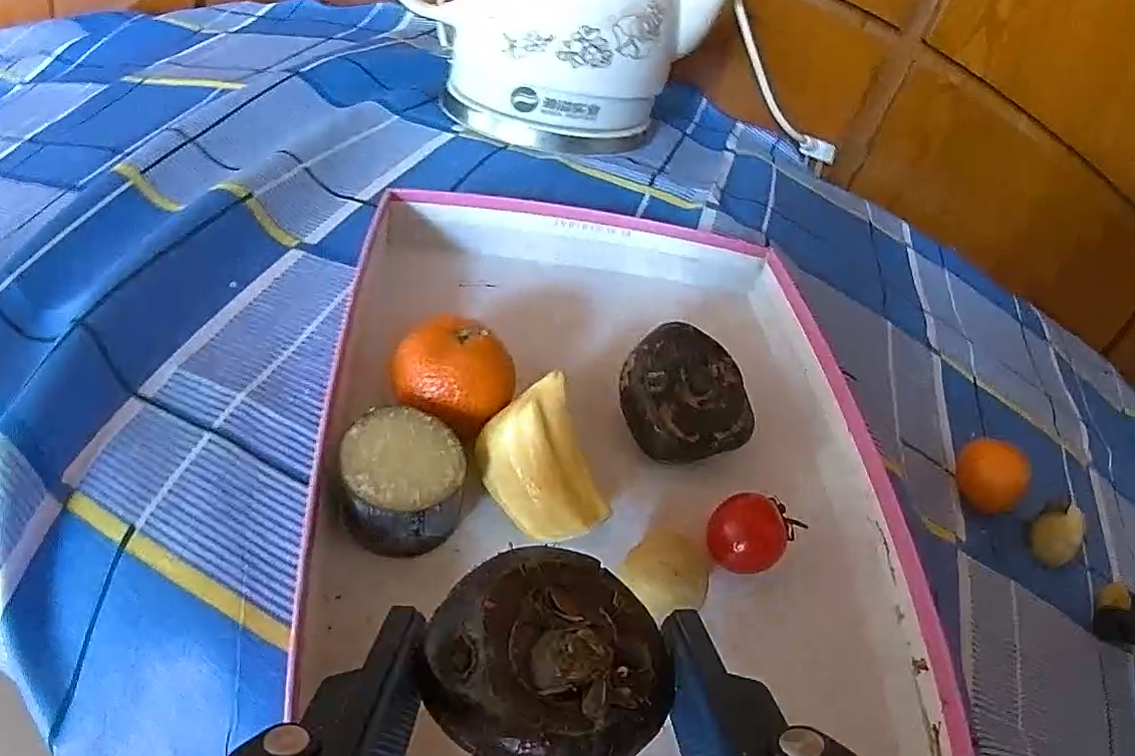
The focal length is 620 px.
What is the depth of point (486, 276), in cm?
26.1
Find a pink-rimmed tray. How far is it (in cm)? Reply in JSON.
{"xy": [868, 454], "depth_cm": 20.7}
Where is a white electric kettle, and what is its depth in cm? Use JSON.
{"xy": [565, 11], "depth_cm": 29.2}
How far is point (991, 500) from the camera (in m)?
0.238
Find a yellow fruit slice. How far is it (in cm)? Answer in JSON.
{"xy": [540, 457], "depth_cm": 17.3}
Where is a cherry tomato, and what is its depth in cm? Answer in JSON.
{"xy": [748, 531], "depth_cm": 18.1}
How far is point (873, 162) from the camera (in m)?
0.464
